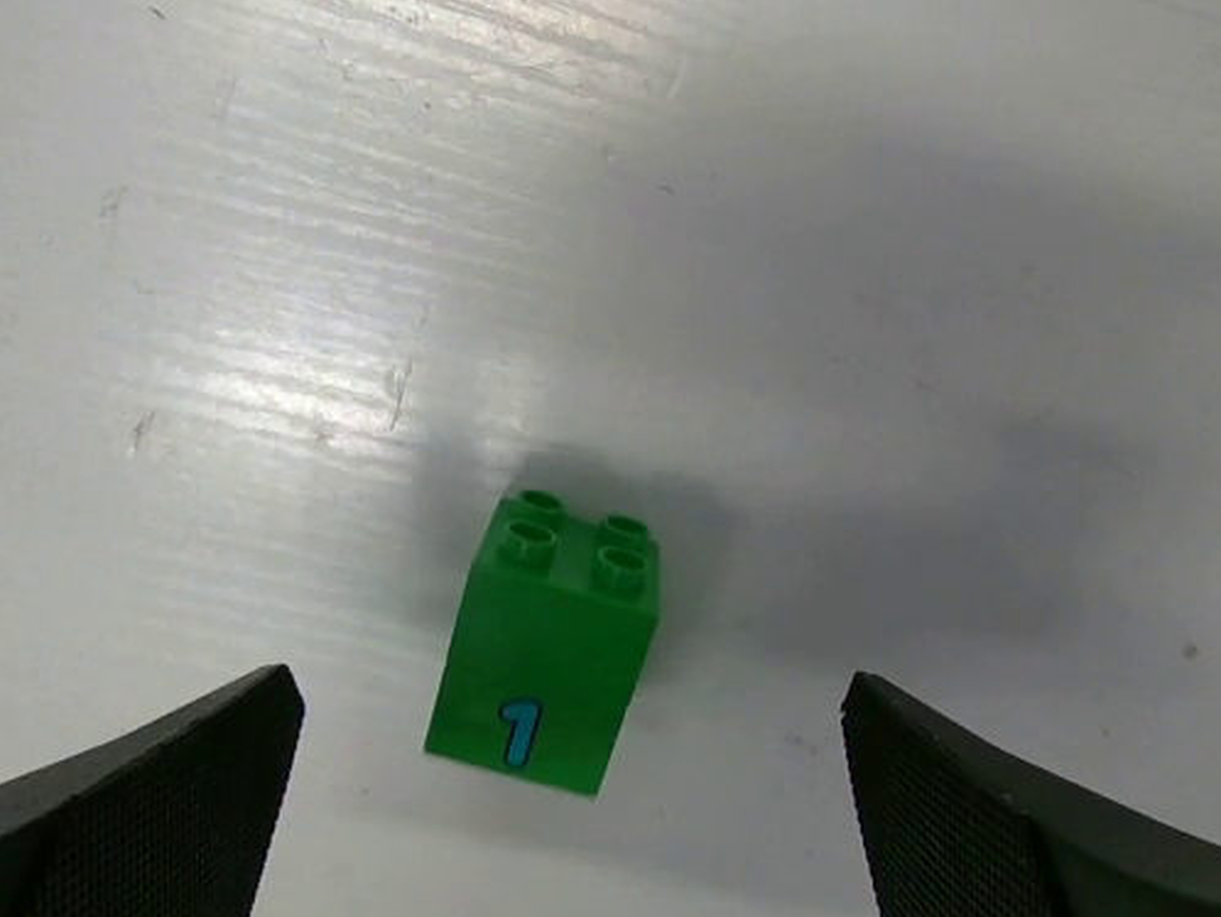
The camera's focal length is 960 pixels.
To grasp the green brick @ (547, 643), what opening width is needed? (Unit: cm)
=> 3 centimeters
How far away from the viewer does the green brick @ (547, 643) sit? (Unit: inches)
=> 6 inches
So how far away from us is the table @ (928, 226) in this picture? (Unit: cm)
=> 16 centimeters
